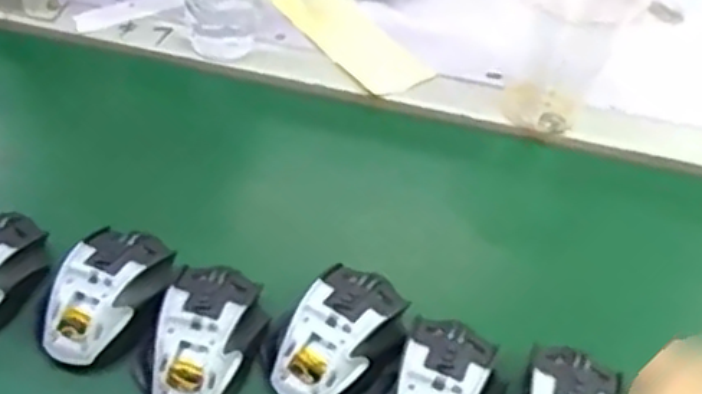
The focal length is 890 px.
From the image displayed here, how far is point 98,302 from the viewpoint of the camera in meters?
0.578

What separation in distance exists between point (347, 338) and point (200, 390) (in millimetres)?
101

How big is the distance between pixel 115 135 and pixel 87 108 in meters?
0.037

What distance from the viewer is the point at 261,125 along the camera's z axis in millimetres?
788

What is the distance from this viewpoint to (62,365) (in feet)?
1.858

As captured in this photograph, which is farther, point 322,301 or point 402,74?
point 402,74

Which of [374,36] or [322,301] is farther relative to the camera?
[374,36]

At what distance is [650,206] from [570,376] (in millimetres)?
264

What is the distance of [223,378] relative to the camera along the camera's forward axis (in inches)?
22.25

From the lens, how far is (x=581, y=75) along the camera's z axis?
2.546 ft

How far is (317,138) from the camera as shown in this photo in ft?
2.561

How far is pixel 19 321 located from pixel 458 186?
1.283ft

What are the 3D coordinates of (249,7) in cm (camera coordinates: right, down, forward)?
(-9.1, -16.9, 79.7)

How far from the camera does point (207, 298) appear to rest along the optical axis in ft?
1.937

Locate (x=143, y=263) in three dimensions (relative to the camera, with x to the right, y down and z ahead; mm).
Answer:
(-144, 46, 605)

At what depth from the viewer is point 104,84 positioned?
0.802 m

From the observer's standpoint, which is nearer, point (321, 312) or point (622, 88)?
point (321, 312)

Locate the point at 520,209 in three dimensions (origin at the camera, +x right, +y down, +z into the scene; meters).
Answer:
(0.143, 0.011, 0.803)

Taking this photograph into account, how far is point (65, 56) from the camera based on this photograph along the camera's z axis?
81.1 cm

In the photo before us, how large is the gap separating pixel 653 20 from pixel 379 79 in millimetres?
291

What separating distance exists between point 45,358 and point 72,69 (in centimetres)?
32.8
